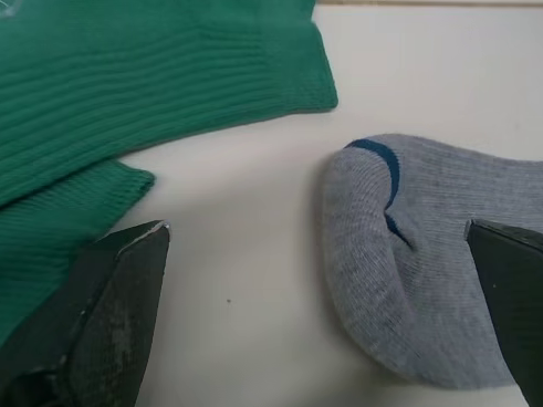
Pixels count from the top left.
The spot at (x=511, y=219) is at a depth of 0.150 metres.
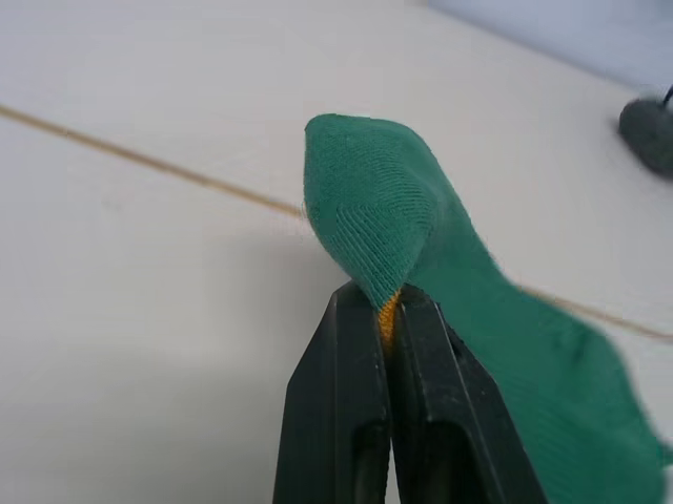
The spot at (x=387, y=252) is at a depth of 0.080 metres.
